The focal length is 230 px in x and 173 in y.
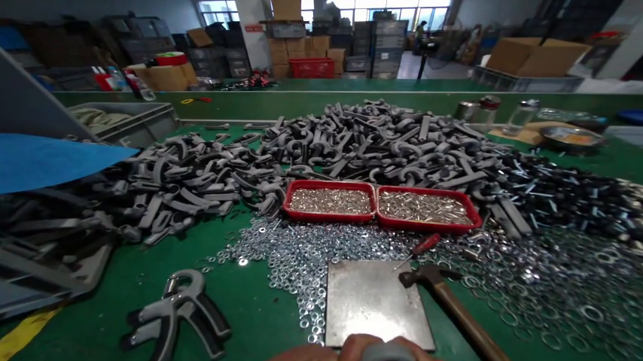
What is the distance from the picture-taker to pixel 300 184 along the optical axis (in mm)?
579

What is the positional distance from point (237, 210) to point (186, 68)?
5.702 feet

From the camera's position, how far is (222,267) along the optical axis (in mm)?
481

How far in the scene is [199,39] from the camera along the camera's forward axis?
12.319 ft

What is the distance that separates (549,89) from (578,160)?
1157 millimetres

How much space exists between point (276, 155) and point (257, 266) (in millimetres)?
425

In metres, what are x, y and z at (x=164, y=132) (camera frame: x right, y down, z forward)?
(-0.681, -0.283, 1.009)

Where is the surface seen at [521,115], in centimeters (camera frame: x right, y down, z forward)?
(77.8, -33.6, 85.3)

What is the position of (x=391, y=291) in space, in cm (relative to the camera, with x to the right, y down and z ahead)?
(11.5, 23.9, 41.5)

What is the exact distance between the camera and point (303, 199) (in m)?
0.571

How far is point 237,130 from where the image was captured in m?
1.001

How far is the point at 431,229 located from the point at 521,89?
167.8 centimetres

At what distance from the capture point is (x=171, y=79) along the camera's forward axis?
4.991 feet

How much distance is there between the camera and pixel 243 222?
57.1 cm

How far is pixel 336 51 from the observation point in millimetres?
3666

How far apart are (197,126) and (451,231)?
1.068 meters

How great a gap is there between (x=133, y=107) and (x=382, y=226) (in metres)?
1.225

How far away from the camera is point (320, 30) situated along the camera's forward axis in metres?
6.261
